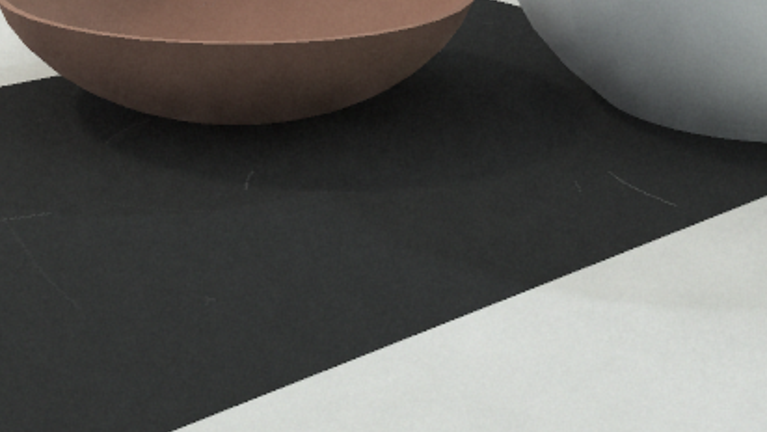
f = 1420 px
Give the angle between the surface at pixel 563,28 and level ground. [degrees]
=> 58°
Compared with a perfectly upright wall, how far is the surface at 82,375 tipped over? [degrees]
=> 90°
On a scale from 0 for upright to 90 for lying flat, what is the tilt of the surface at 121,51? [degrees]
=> 23°
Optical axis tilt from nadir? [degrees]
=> 68°
